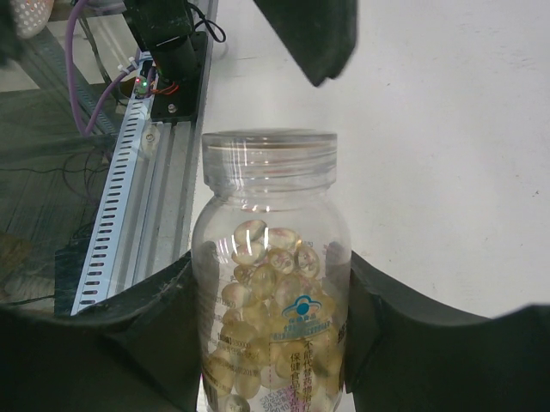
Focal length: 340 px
Tell me the distance from the viewpoint to pixel x=265, y=218. Round it.
9 centimeters.

I'd like to know the distance between pixel x=476, y=72 and pixel x=253, y=396. Round it.
55 centimeters.

How far off is pixel x=476, y=72 from whoever took this picture? Round it.
48 centimeters.

Find out if pixel x=206, y=54 is farther than 100 centimeters from the camera
Answer yes or no.
No.

Depth to pixel x=523, y=253, please. Round it.
35 centimeters.

Need the closer of pixel x=430, y=170 and pixel x=290, y=158 to the camera.
Pixel x=290, y=158.

Find the distance between pixel x=253, y=396 and the camera. Round it.
9 centimeters.

How far would I have to move to get from pixel x=206, y=54 to pixel x=523, y=253 in a straight line? Round it.
53 centimeters.

